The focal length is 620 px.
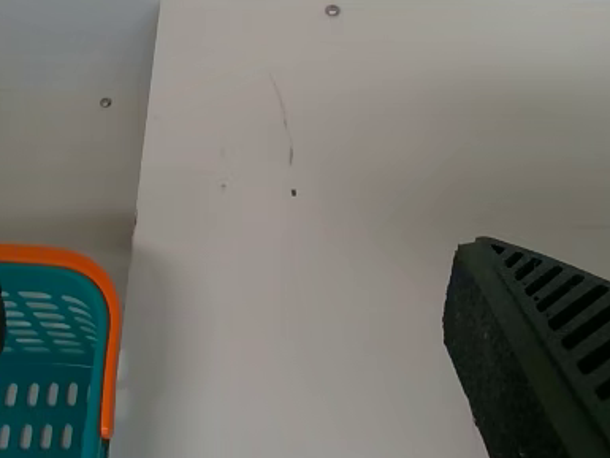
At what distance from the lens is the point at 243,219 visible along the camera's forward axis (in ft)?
1.621

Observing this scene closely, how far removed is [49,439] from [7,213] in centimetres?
28.7

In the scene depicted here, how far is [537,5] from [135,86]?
45.1cm

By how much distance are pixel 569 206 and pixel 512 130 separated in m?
0.082

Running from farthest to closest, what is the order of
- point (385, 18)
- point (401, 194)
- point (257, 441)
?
point (385, 18)
point (401, 194)
point (257, 441)

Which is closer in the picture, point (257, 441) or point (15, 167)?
point (257, 441)

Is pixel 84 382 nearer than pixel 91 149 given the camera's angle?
Yes

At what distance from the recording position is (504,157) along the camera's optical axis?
0.535 metres

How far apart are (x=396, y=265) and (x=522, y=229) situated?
0.109 metres

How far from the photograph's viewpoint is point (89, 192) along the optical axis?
659 mm

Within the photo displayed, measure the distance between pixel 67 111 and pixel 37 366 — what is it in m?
0.344

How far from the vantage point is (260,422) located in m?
0.426

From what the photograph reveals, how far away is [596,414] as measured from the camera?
78 millimetres

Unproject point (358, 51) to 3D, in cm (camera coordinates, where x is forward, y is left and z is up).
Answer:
(58.0, -5.0, 16.7)

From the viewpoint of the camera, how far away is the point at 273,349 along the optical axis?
44.9 centimetres

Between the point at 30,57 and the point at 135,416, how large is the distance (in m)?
0.452

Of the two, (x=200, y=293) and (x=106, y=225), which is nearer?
(x=200, y=293)

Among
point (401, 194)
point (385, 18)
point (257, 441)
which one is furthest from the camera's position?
point (385, 18)

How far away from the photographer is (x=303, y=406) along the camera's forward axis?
43.3 cm

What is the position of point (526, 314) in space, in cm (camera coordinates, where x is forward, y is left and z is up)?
(9.5, -3.3, -1.3)

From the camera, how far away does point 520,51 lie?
0.590 m

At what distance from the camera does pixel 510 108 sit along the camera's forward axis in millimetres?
559

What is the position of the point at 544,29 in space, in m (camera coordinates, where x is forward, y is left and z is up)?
(0.605, -0.232, 0.195)
